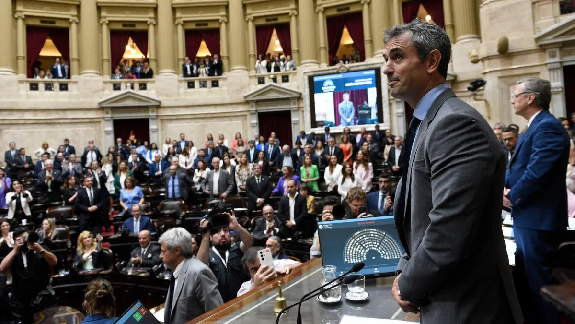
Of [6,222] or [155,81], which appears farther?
[155,81]

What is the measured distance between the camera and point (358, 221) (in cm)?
251

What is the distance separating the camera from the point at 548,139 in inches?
103

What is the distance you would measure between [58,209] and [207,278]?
688 cm

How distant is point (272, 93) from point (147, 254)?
39.2 ft

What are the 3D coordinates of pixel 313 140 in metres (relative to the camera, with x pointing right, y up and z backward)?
(0.83, 0.67, -13.37)

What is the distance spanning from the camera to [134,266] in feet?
19.6

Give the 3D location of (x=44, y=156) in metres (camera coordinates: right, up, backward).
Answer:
(-6.62, 0.14, -11.53)

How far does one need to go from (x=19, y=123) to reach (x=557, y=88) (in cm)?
1797

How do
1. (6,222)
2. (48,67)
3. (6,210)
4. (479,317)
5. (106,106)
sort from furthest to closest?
(48,67)
(106,106)
(6,210)
(6,222)
(479,317)

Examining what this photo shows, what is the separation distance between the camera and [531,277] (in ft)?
7.94

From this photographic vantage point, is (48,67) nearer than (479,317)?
No

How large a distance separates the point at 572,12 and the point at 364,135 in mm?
5875

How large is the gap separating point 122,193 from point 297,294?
806 centimetres

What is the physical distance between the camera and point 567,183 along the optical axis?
406 centimetres

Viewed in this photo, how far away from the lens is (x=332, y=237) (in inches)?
97.7

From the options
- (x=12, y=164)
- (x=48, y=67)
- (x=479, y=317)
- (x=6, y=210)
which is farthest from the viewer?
(x=48, y=67)

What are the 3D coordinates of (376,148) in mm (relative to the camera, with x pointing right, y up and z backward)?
(2573, 386, -12180)

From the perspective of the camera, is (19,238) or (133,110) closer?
(19,238)

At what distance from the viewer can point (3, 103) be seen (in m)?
16.1

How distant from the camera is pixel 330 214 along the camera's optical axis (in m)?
3.70

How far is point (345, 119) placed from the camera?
1622 centimetres

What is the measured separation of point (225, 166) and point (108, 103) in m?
8.93
